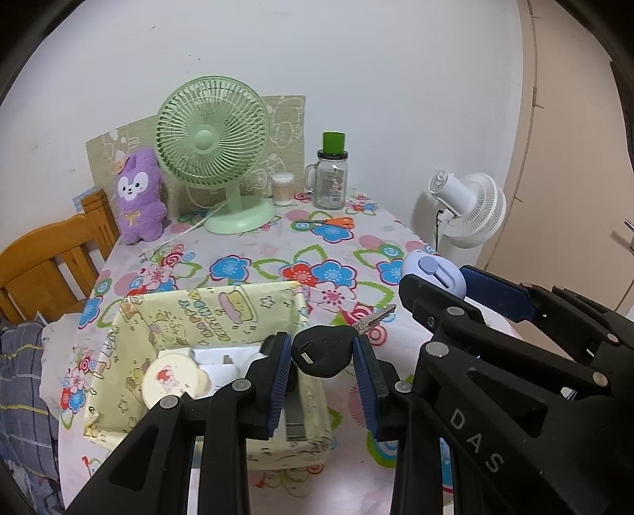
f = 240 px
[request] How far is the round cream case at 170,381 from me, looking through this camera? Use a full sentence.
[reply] The camera is 0.193 m from the round cream case at 170,381.
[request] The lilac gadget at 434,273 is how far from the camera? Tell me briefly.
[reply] Maybe 0.130 m.
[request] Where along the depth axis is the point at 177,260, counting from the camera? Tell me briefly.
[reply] 0.411 m.
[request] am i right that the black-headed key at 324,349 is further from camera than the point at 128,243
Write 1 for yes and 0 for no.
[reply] 0
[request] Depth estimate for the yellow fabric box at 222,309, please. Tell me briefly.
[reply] It's roughly 0.227 m from the lens.
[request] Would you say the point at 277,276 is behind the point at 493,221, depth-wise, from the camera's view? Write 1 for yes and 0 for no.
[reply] 0
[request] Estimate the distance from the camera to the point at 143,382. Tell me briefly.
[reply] Its depth is about 0.189 m.
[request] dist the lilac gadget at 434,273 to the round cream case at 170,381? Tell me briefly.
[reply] Looks like 0.247 m.
